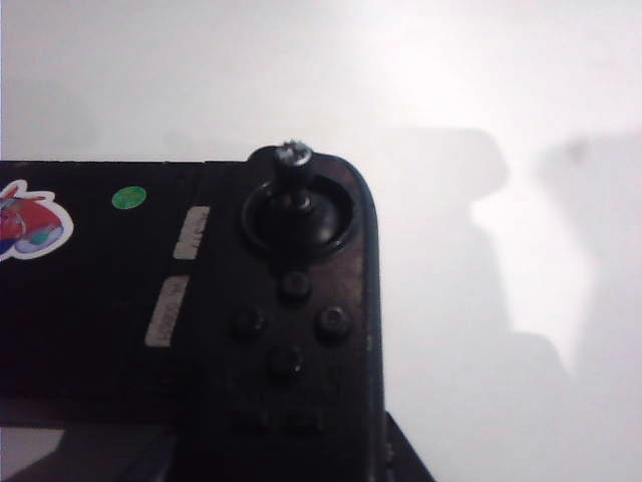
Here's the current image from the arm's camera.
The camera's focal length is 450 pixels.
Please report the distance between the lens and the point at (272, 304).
The camera is 10.1 centimetres from the point at (272, 304).
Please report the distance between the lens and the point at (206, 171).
The camera is 14.5 centimetres from the point at (206, 171).
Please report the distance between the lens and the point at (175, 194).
The camera is 13.8 centimetres from the point at (175, 194).
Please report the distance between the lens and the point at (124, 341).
The camera is 11.0 centimetres from the point at (124, 341).
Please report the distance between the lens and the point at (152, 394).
The camera is 10.2 centimetres from the point at (152, 394).
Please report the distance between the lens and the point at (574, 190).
The camera is 16.7 centimetres from the point at (574, 190).
